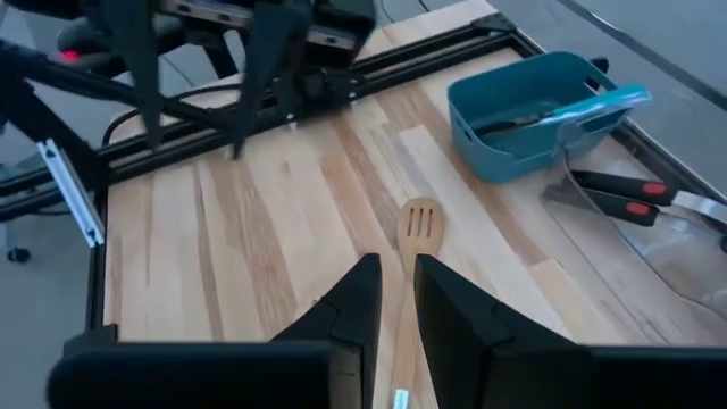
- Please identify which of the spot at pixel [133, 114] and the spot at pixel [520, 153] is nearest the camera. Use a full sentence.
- Comparing the spot at pixel [133, 114] and the spot at pixel [520, 153], the smaller distance from the camera belongs to the spot at pixel [520, 153].
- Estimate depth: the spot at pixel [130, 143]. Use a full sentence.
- The z-distance from the camera to the spot at pixel [130, 143] is 60.4 cm.
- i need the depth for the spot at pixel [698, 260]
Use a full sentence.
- The spot at pixel [698, 260] is at a depth of 41.1 cm.
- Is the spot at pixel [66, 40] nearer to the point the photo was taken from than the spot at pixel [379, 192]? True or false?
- false
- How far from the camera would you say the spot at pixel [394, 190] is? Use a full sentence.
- The spot at pixel [394, 190] has a depth from the camera of 51.5 cm.
